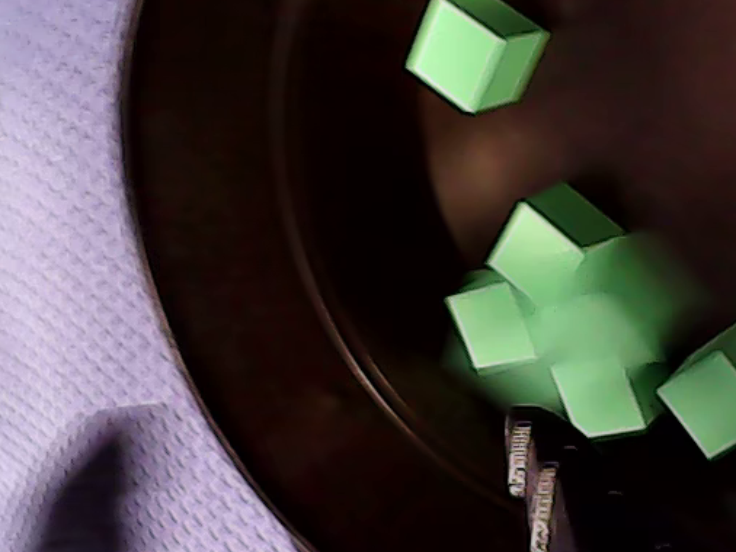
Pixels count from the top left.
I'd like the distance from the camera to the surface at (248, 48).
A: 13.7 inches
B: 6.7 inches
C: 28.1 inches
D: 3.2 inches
B
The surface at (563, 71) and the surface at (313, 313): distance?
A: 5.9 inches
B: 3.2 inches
B
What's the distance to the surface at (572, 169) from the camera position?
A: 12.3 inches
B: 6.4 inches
B
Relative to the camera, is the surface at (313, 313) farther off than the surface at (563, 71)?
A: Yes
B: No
A
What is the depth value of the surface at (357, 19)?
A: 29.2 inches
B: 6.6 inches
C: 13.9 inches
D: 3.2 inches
B
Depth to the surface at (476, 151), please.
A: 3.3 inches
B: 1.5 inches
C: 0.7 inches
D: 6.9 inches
D
